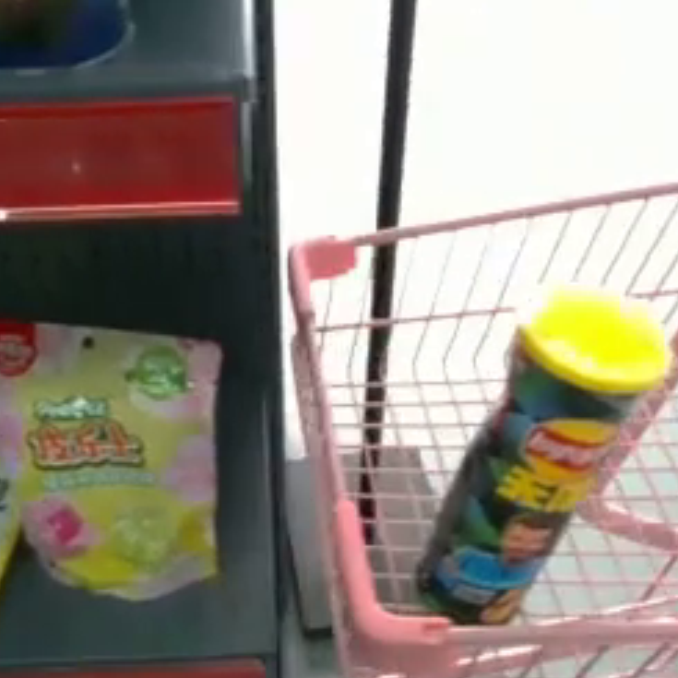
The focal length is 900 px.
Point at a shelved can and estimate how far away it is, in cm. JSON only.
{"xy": [588, 358], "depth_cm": 38.7}
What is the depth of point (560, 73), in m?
2.390
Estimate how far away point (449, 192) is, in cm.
209.4
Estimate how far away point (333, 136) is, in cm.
211.5
